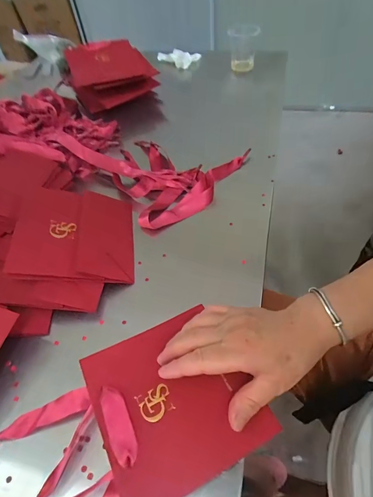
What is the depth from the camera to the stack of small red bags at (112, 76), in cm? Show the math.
Edges: (76, 95), (158, 71)
Actual span parallel to the image plane: about 18.3 cm
Span in pixels = sqrt((158 - 76)^2 + (95 - 71)^2) = 85 px
Focal length: about 300 px
Distance from the camera = focal length * actual span / span in pixels = 300 * 18.3 / 85 = 64.6 cm
